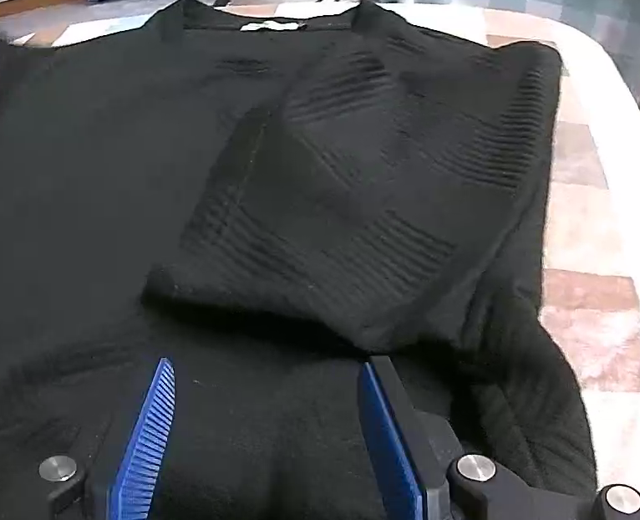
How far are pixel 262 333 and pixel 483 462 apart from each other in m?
0.15

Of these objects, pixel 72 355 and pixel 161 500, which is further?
pixel 72 355

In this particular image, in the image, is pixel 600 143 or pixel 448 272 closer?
pixel 448 272

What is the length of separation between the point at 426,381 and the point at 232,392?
0.08m

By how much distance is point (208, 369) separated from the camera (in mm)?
213

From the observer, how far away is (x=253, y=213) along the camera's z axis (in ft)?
0.90

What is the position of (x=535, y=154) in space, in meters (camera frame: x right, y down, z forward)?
(0.130, -0.061, 0.281)

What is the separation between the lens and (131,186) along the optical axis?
1.009 feet

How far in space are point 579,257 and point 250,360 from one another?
0.18 metres

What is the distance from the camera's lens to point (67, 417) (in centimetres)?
19.6

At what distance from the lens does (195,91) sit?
15.04 inches

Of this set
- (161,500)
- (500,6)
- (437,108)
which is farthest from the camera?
(500,6)

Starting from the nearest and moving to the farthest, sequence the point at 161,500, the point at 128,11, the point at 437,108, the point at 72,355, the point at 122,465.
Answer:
the point at 122,465, the point at 161,500, the point at 72,355, the point at 437,108, the point at 128,11

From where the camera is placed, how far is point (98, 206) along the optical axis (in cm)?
29.8

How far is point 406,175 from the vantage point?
287 mm

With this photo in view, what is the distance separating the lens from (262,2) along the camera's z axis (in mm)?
1439

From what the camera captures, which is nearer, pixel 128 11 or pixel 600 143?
pixel 600 143

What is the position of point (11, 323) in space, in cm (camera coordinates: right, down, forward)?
(-16.3, 3.5, 23.5)

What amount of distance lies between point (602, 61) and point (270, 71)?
0.31 m

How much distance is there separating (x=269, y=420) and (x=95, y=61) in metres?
0.40

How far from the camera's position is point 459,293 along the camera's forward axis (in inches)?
8.18

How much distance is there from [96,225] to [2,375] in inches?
4.36

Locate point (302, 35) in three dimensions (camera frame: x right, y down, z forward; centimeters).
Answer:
(-1.3, -20.3, 43.4)
